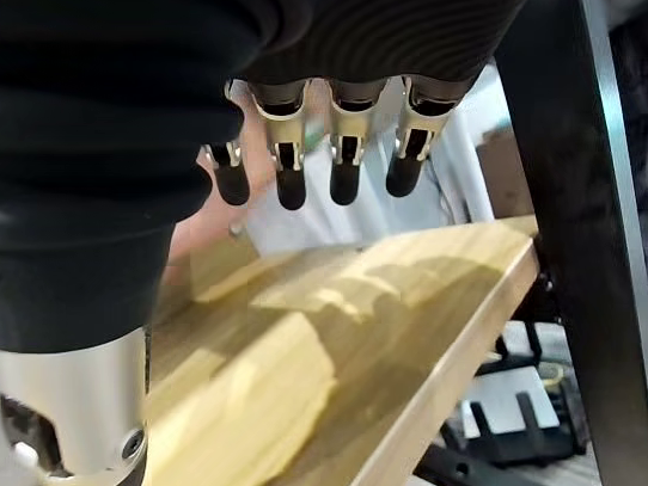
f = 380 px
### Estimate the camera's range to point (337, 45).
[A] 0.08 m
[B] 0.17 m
[A] 0.08 m

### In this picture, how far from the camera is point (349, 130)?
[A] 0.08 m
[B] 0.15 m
[B] 0.15 m

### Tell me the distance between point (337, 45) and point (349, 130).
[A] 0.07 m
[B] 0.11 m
[A] 0.07 m

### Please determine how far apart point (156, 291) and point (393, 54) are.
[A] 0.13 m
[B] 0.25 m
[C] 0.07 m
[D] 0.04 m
[C] 0.07 m

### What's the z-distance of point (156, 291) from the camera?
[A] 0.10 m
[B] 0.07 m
[B] 0.07 m

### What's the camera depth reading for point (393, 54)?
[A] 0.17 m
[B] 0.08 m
[B] 0.08 m

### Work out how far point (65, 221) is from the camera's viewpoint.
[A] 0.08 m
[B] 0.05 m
[B] 0.05 m

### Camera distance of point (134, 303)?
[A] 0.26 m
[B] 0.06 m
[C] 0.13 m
[B] 0.06 m

